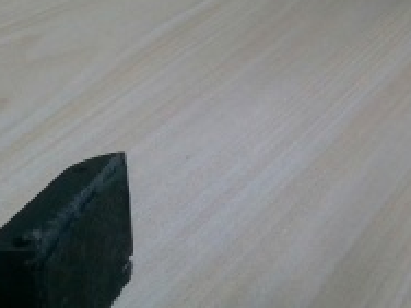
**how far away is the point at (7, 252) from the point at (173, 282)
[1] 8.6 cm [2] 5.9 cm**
[1]

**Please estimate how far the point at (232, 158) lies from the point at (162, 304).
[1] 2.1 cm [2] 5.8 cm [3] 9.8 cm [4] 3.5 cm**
[2]

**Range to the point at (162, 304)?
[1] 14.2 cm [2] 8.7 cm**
[1]

